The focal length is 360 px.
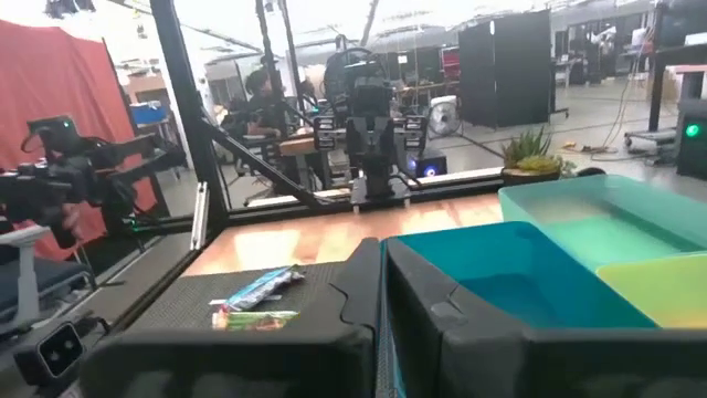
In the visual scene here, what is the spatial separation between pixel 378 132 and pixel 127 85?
11.366 feet

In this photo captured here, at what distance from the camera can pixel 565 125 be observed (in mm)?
4672

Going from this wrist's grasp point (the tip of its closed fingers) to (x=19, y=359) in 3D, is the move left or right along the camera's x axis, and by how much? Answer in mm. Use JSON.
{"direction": "left", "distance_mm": 343}

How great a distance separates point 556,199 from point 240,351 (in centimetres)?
61.7

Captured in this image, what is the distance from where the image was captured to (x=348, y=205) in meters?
0.76

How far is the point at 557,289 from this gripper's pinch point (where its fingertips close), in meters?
0.34

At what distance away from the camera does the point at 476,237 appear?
44.3 centimetres

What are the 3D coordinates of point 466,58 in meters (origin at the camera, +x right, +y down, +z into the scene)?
(1.468, -1.785, 4.591)

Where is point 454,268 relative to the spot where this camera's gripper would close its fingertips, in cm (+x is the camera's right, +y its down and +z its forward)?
(11.8, 7.1, 34.2)

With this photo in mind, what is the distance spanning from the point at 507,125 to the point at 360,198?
4668mm

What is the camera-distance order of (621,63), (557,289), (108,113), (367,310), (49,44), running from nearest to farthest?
(367,310) → (557,289) → (49,44) → (108,113) → (621,63)

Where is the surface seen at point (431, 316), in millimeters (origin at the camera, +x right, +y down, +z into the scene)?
(14, 21, 64)

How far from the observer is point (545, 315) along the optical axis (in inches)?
14.58

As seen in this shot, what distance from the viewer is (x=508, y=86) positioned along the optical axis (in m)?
4.71

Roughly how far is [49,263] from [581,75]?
5.56m

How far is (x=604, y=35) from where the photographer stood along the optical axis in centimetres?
434.4

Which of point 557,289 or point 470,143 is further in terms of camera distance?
point 470,143

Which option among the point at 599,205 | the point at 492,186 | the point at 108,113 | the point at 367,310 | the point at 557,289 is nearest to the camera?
the point at 367,310

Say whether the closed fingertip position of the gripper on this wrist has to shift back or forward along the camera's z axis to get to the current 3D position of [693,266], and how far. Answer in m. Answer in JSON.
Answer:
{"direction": "forward", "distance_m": 0.206}

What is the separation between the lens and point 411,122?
60.1cm

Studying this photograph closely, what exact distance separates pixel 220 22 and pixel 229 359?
358.1 cm

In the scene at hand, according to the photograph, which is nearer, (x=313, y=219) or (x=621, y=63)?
(x=313, y=219)

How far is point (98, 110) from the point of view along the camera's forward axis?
2.71 meters

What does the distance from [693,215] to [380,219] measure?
1.471ft

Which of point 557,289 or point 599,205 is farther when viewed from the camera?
point 599,205

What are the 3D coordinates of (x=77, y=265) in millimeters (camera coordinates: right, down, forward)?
(-1321, 332, 1704)

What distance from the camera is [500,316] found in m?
0.06
